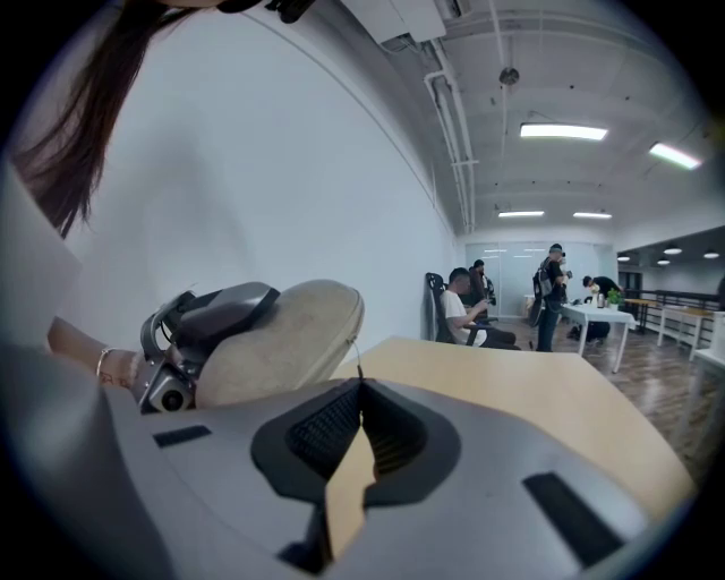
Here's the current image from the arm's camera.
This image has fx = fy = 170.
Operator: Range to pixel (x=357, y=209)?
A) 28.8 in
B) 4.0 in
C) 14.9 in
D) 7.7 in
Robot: A) 28.8 in
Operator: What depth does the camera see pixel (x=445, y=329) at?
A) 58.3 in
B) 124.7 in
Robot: A) 58.3 in
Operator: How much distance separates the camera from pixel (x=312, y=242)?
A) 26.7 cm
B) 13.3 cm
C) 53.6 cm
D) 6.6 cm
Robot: C) 53.6 cm
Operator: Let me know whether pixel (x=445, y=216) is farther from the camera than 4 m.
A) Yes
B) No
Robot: B) No
